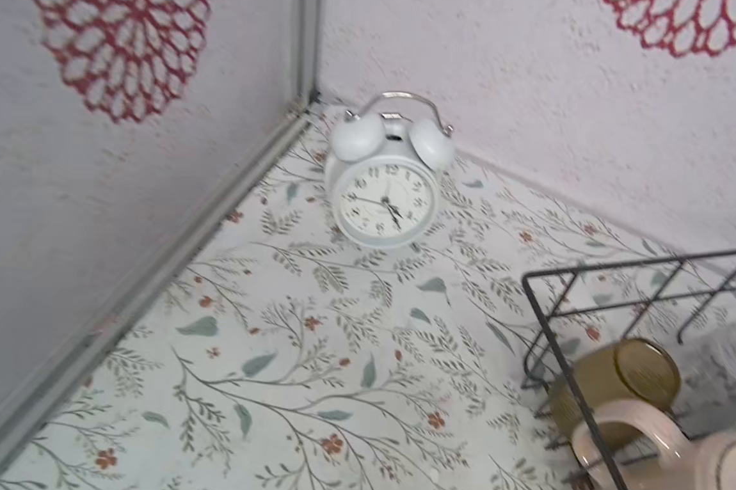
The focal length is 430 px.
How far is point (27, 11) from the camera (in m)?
0.269
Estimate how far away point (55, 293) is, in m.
0.369
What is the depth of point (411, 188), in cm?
38.9
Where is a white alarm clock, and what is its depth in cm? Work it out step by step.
Position in the image: (389, 157)
Opposite edges: (329, 151), (438, 184)
Size in pixels = √((438 − 329)² + (184 − 151)²) = 114 px
Actual size ≈ 9.7 cm
Distance = focal length × actual size ÷ size in pixels = 430 × 9.7 ÷ 114 = 36.6 cm
